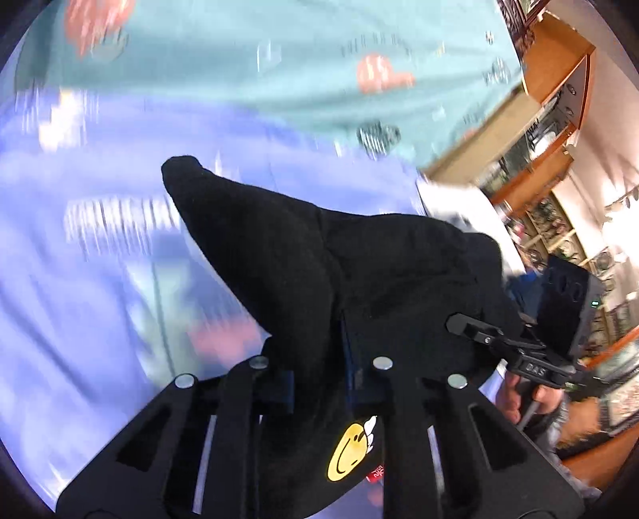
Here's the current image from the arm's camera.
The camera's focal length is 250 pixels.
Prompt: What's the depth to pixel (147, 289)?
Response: 23.6 centimeters

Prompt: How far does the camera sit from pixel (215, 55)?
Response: 27.8 centimeters

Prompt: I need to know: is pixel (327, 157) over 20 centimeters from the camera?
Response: Yes

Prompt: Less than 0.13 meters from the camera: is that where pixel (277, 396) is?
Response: Yes

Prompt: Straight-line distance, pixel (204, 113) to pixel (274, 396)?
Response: 44.9 centimeters

